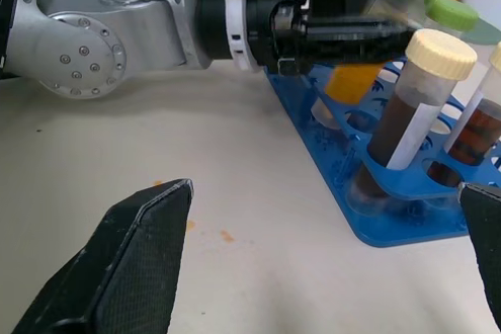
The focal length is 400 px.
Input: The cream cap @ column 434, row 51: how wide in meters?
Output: 0.033 m
